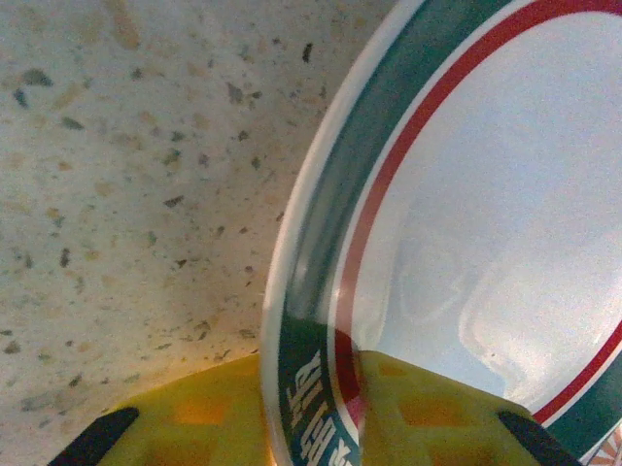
Along the viewing direction, how far away is the spot at pixel (286,108)? Measure in inches. Use a full sentence. The depth of the spot at pixel (286,108) is 2.8 in.
Along the viewing direction, how far away is the spot at pixel (593,195)? Measure in inches. Use a full sentence. The depth of the spot at pixel (593,195) is 4.5 in.
Along the viewing direction, how far away is the spot at pixel (189,145)? Measure in inches. Use a full sentence. The depth of the spot at pixel (189,145) is 2.6 in.
Along the viewing direction, how far away is the spot at pixel (401,164)? Measure in inches. Use a full sentence. The depth of the spot at pixel (401,164) is 3.0 in.
Along the viewing direction, how far away is the spot at pixel (575,446)? Measure in inches. Use a full sentence. The depth of the spot at pixel (575,446) is 5.5 in.
Along the viewing direction, how far away is the spot at pixel (118,318)? Measure in inches. Use a full sentence. The depth of the spot at pixel (118,318) is 2.8 in.
Distance of the spot at pixel (178,264) from camera < 2 in? Answer yes or no. no
